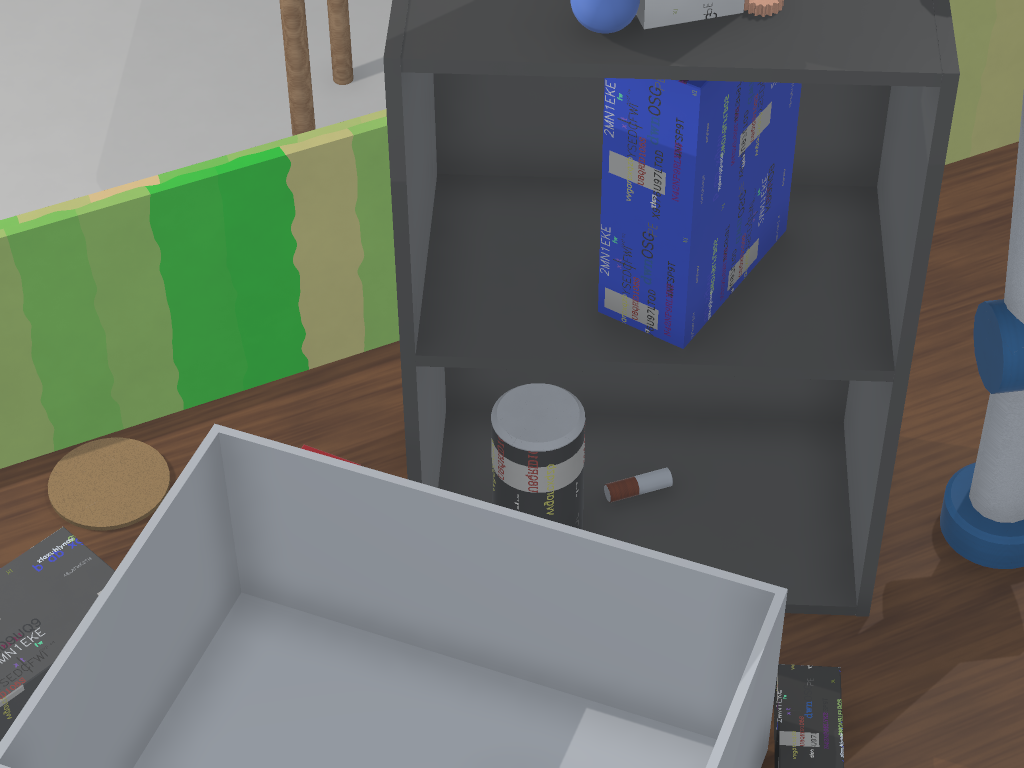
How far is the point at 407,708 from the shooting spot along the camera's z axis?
1.550 metres

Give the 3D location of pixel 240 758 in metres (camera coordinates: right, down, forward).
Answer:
(-0.184, 0.253, 1.521)

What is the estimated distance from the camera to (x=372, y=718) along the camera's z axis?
1.544 metres

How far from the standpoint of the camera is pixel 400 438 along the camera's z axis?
1.736 meters

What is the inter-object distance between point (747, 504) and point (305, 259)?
431mm

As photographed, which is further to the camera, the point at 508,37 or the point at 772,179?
the point at 772,179

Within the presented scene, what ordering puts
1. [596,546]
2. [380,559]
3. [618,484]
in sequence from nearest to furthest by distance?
[596,546] → [380,559] → [618,484]

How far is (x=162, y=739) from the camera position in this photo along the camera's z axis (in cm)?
153.3

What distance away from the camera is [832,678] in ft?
4.994

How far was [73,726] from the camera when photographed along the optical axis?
140.6cm

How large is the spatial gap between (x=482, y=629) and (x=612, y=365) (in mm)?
223

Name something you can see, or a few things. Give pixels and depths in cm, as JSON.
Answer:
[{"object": "box", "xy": [689, 195], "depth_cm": 136.1}, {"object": "battery", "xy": [638, 485], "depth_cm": 167.0}]

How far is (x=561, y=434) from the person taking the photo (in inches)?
61.25

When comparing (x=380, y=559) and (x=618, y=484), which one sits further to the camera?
(x=618, y=484)

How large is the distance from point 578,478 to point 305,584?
0.679 feet

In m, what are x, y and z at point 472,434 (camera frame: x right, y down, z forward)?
(-0.030, 0.039, 1.725)

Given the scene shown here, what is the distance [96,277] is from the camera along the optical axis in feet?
5.784

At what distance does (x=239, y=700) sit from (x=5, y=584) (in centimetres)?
17.9
